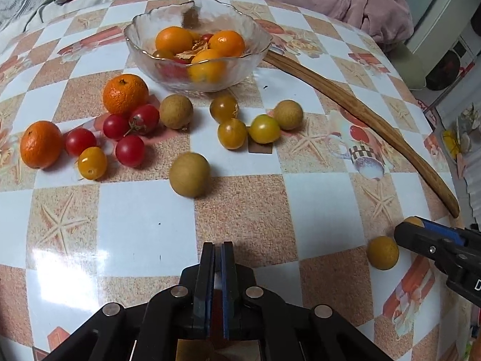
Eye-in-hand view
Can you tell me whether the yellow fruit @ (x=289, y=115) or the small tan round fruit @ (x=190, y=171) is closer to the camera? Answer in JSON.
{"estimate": "small tan round fruit"}
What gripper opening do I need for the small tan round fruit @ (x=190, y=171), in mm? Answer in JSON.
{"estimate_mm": 25}
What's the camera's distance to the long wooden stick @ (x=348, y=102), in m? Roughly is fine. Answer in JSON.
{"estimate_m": 0.19}
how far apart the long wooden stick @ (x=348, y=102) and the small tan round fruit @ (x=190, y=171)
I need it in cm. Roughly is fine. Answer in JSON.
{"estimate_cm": 19}
